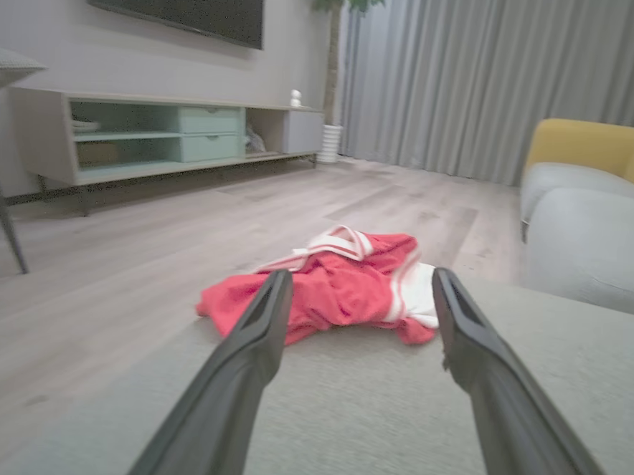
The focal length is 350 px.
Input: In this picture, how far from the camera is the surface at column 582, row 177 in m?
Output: 1.73
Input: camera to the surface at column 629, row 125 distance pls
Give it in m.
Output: 2.74
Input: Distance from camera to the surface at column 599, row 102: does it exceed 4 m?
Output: no
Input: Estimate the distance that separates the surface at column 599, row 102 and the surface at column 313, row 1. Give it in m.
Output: 2.69
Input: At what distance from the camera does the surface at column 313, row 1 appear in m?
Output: 3.14
